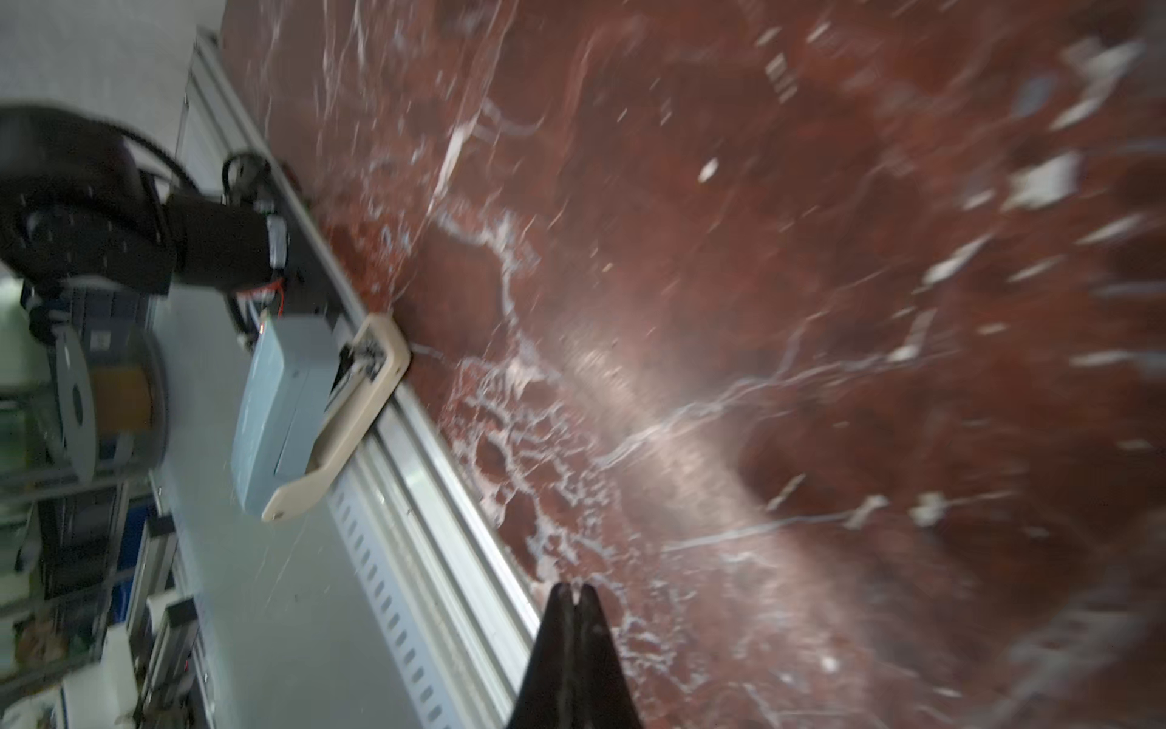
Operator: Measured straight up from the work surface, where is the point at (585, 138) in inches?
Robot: 0.0in
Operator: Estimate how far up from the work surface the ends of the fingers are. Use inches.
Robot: 2.9in
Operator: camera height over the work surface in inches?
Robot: 5.9in
